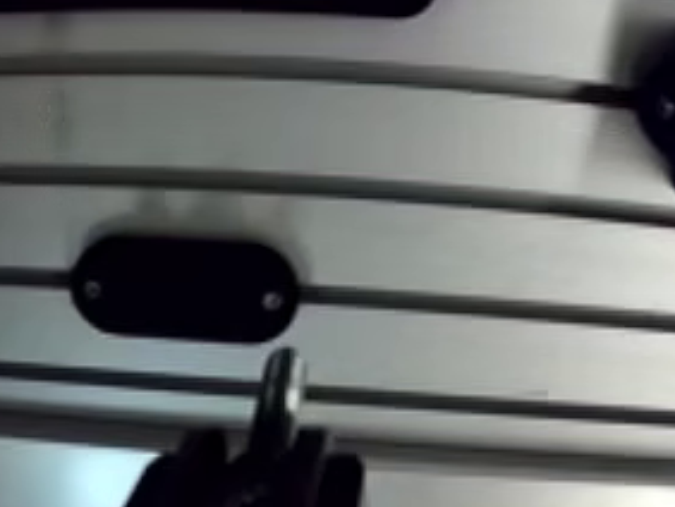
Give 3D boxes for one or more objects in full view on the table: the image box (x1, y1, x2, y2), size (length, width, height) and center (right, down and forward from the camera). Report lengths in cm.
- black oval plate: [69, 234, 299, 344]; [10.3, 4.2, 1.8]; [-6.8, 1.4, 40.1] cm

